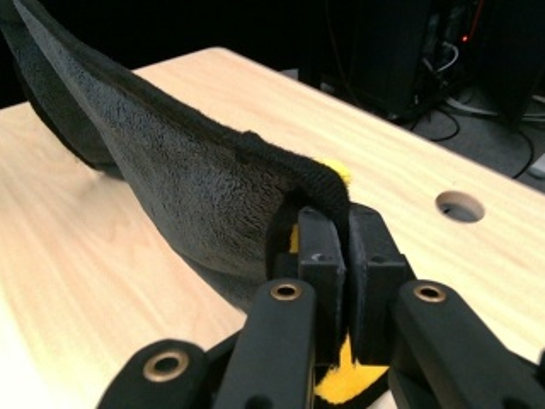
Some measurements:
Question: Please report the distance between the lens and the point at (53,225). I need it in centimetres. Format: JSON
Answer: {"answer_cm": 37.3}

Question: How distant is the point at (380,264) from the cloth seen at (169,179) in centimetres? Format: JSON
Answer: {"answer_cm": 12.2}

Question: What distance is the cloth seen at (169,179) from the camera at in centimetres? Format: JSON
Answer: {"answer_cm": 17.3}

